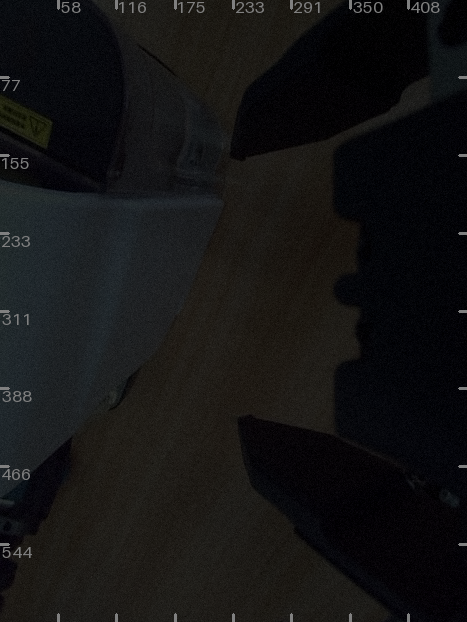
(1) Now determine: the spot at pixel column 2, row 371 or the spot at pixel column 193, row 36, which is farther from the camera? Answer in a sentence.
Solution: Checking the spot at pixel column 2, row 371 against the spot at pixel column 193, row 36, the farther from the camera turns out to be the spot at pixel column 193, row 36.
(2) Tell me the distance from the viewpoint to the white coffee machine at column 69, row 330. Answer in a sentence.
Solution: The range from the camera to the white coffee machine at column 69, row 330 is 18.5 cm.
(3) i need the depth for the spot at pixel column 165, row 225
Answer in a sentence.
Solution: The spot at pixel column 165, row 225 is at a depth of 21.2 cm.
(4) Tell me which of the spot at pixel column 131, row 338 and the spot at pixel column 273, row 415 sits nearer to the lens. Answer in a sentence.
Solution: Depth-wise, of the spot at pixel column 131, row 338 and the spot at pixel column 273, row 415, the nearer is the spot at pixel column 131, row 338.
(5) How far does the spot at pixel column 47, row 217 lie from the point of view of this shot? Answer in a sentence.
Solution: The z-distance from the camera to the spot at pixel column 47, row 217 is 13.6 cm.
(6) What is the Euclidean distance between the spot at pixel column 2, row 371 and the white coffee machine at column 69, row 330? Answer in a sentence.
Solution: The Euclidean distance from the spot at pixel column 2, row 371 to the white coffee machine at column 69, row 330 measures 3.4 cm.
